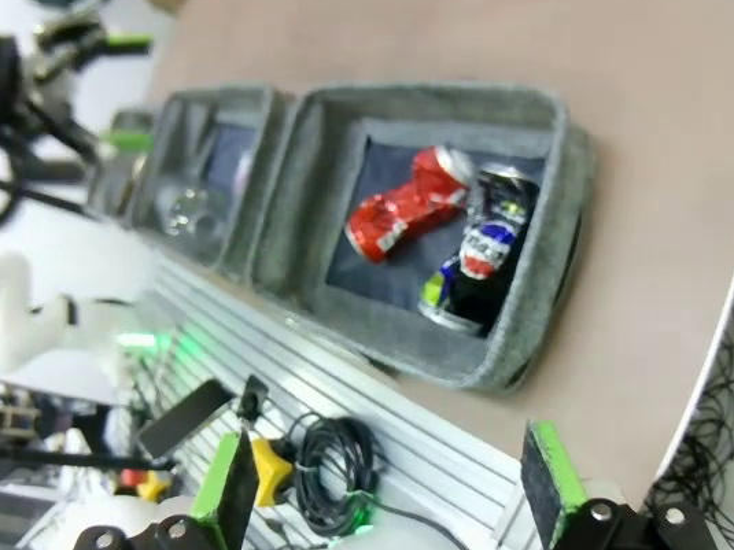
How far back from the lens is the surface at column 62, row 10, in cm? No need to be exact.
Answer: 109 cm
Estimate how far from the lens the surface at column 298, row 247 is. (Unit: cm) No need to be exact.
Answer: 52 cm
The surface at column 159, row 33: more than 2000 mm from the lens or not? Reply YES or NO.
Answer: NO
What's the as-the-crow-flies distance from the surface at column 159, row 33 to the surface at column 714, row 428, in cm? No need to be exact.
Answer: 179 cm
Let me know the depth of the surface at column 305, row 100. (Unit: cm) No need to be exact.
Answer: 48 cm
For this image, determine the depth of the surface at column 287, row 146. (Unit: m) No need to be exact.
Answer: 0.49 m
